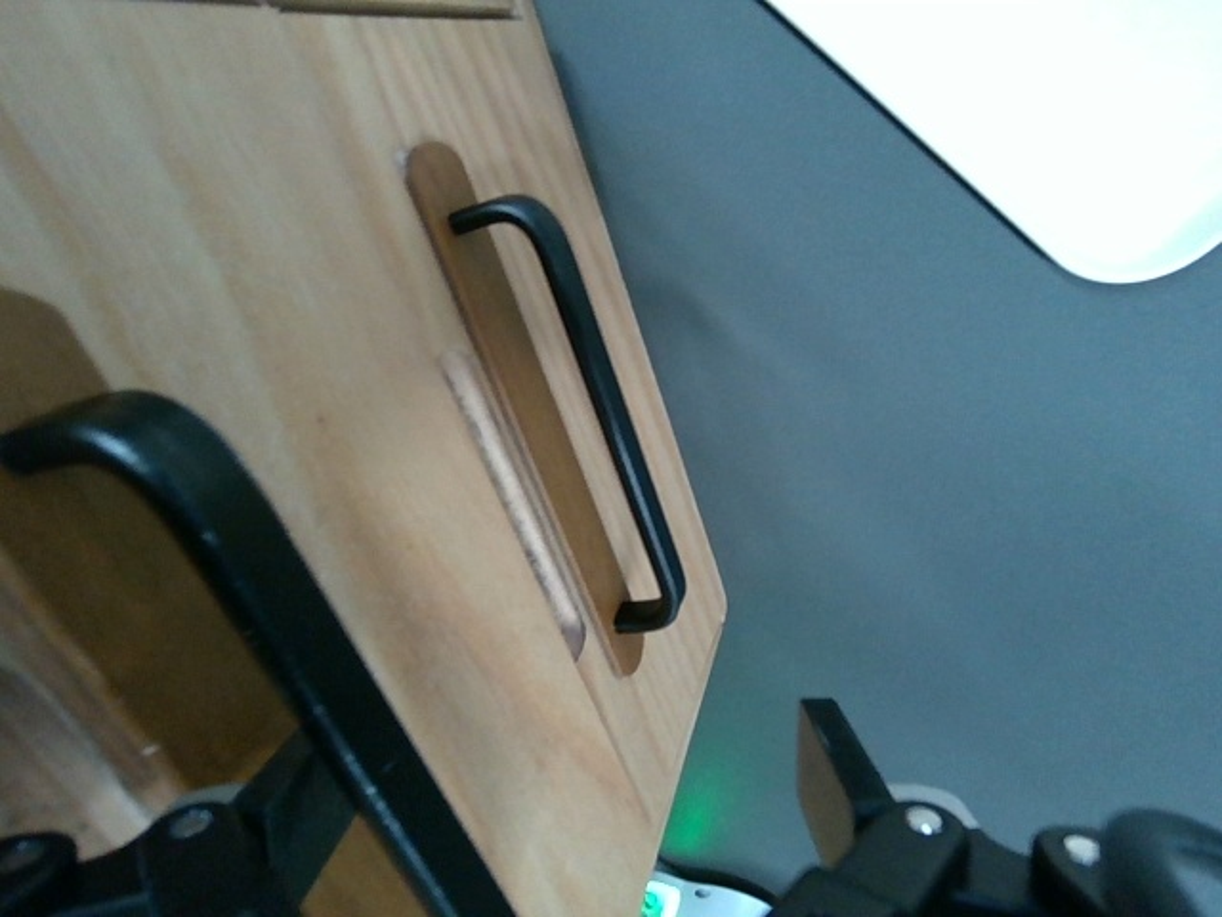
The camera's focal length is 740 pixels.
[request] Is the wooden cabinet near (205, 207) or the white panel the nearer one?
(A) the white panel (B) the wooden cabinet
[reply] (B)
